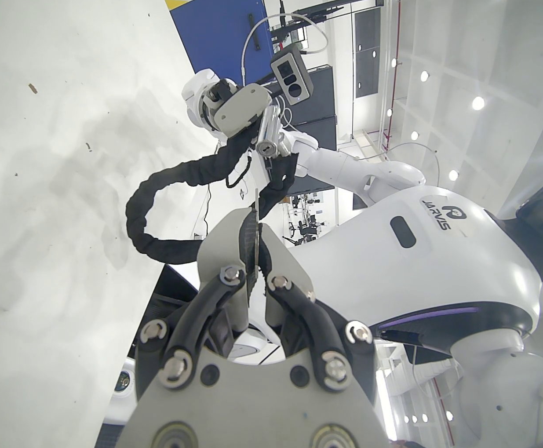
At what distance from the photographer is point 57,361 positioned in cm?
17.7

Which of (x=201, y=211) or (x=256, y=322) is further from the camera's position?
(x=201, y=211)

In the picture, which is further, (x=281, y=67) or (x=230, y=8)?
(x=230, y=8)

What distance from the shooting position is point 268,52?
96.5 centimetres

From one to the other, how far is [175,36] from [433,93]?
18.106ft

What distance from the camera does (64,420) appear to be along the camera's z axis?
166 mm

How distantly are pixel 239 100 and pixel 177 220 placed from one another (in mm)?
294

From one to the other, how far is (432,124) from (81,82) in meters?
5.857

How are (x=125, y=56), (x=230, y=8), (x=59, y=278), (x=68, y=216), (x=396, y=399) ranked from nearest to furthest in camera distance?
(x=59, y=278)
(x=68, y=216)
(x=125, y=56)
(x=230, y=8)
(x=396, y=399)

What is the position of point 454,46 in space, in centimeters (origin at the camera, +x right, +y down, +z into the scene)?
(315.3, -303.1, 343.0)

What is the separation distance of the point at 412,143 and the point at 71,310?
646.2 centimetres

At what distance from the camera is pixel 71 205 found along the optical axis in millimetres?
222

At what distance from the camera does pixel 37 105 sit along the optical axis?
19.5 centimetres

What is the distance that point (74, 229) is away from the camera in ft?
0.724

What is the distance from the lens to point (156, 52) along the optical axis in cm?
43.9

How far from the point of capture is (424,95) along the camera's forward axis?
447.2 centimetres

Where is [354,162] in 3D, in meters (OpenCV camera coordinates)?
(0.208, -0.154, 0.542)

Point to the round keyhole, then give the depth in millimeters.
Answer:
(265, 148), 188 millimeters
